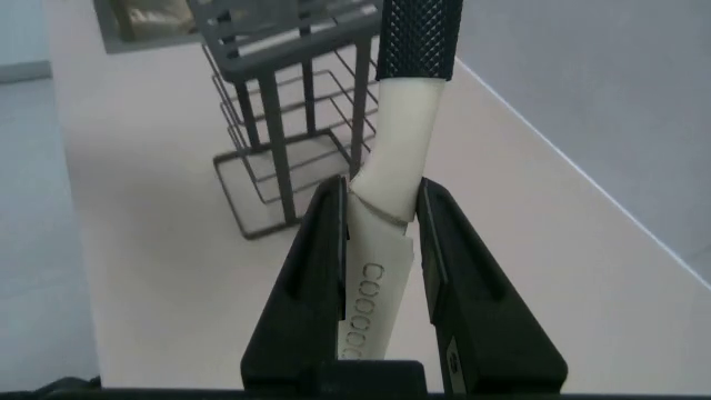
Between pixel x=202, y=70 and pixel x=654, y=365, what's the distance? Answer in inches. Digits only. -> 27.6
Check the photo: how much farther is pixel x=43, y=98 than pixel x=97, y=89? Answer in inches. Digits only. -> 44.4
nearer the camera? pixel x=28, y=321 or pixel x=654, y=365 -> pixel x=654, y=365
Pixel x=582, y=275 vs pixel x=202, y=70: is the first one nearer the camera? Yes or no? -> Yes
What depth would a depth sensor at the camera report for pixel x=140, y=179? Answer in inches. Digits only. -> 16.9
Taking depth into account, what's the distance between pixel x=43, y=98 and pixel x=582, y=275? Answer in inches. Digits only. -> 83.7
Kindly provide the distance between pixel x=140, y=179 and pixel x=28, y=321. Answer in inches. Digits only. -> 40.1
